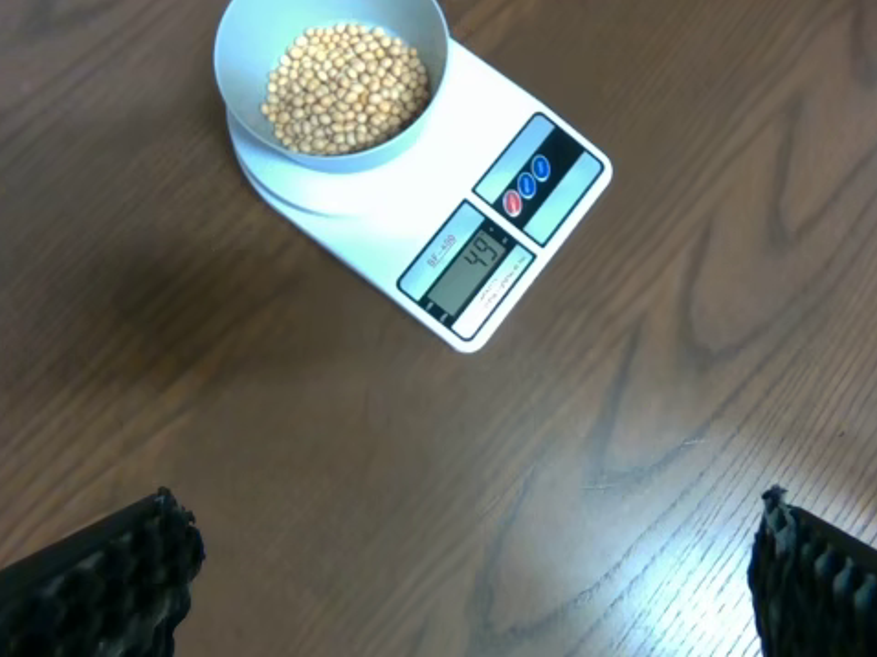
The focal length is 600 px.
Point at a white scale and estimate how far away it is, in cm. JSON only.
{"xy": [448, 222], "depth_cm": 35.4}
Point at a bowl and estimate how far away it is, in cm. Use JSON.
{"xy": [241, 54], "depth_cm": 31.6}
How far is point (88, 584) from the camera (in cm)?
7.3
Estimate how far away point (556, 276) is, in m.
0.375
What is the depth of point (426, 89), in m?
0.340
